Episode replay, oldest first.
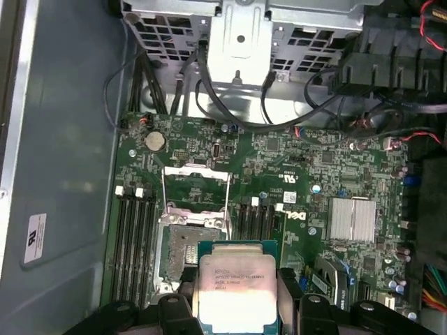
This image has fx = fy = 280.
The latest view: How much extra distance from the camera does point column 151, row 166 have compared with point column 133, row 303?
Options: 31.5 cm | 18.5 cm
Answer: 18.5 cm
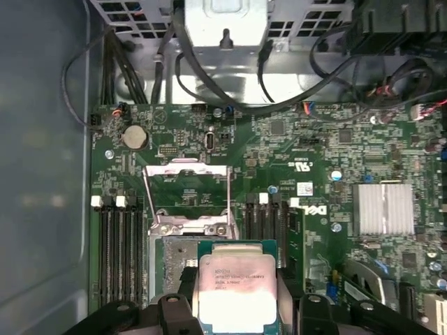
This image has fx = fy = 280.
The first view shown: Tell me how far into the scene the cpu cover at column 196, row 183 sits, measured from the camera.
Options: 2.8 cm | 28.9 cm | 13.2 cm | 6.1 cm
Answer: 28.9 cm
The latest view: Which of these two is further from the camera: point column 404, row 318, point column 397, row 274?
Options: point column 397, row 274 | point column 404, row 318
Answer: point column 397, row 274
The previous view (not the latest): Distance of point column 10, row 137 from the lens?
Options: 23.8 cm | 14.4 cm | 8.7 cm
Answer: 14.4 cm
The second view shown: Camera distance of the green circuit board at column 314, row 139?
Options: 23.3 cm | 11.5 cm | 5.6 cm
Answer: 23.3 cm
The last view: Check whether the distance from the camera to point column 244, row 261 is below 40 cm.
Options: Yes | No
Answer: Yes
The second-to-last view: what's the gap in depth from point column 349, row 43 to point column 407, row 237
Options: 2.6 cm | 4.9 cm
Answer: 4.9 cm
